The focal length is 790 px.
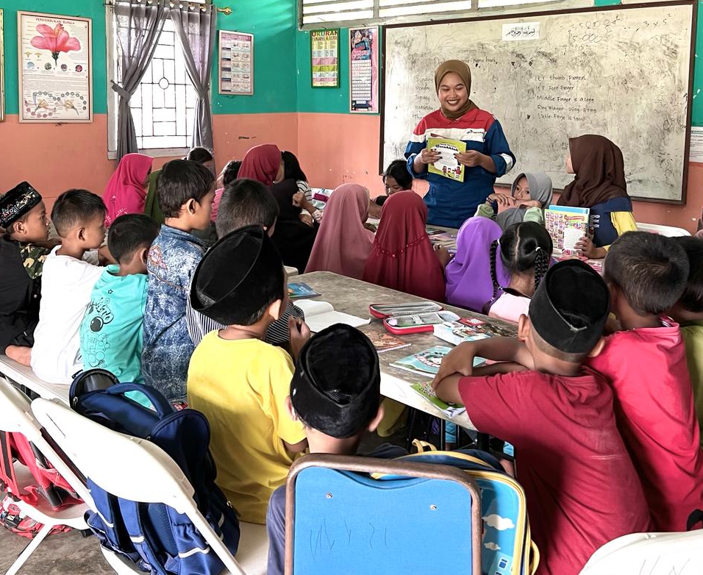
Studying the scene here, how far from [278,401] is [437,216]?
3057mm

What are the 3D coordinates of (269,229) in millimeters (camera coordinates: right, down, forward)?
(-301, -215, 2920)

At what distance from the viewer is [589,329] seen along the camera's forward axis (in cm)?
165

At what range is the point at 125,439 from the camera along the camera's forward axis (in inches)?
56.3

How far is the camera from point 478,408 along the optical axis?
67.0 inches

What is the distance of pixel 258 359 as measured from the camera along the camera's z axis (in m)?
1.79

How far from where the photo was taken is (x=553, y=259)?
11.3 ft

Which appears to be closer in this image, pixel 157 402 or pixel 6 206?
pixel 157 402

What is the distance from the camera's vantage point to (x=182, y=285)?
2.43m

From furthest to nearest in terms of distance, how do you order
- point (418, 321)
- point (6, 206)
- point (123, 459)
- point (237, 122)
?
point (237, 122)
point (6, 206)
point (418, 321)
point (123, 459)

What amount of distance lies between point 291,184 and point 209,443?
8.52 ft

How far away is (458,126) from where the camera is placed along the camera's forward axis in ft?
15.3

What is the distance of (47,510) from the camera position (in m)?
2.02

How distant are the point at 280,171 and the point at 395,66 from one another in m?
3.34

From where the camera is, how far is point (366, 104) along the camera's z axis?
25.6 feet

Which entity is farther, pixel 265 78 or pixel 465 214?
pixel 265 78

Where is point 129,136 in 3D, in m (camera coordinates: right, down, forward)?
(-1.99, -1.35, 7.15)

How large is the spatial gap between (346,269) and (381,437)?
93cm

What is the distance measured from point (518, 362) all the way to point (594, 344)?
0.45 metres

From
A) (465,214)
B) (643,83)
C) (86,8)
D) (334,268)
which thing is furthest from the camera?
(86,8)

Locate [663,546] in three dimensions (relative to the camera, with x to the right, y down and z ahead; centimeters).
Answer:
(49, 40, 123)

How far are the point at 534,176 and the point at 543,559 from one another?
300cm
